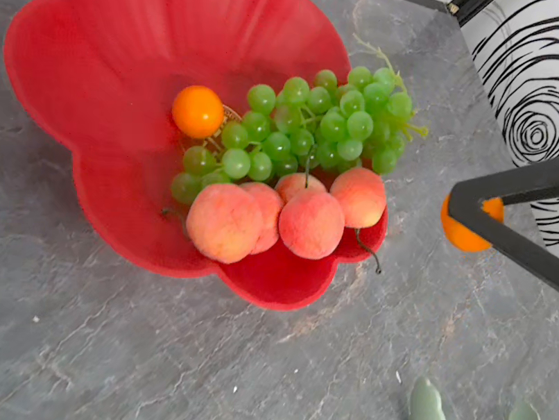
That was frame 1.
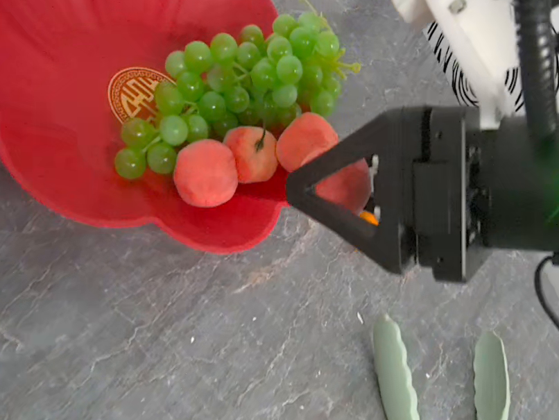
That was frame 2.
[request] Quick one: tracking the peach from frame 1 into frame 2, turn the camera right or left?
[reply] left
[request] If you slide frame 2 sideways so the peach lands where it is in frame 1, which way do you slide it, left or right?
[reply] right
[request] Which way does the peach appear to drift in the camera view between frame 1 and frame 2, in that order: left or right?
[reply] left
